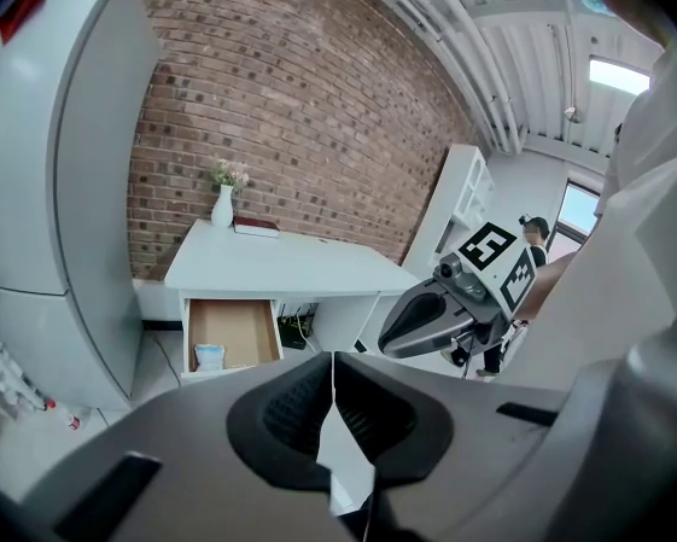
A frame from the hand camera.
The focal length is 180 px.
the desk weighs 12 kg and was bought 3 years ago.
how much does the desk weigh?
12 kg
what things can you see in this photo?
there's a white desk with an open drawer, a vase of flowers, a book, a tall cabinet, a brick wall, some shelves, a couple of people and two grippers.
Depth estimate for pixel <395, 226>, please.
approx. 165.2 cm
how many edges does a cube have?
a cube has twelve edges.
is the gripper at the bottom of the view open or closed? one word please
closed
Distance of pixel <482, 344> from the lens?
approx. 18.4 cm
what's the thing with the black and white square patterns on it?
another hand-held gripper
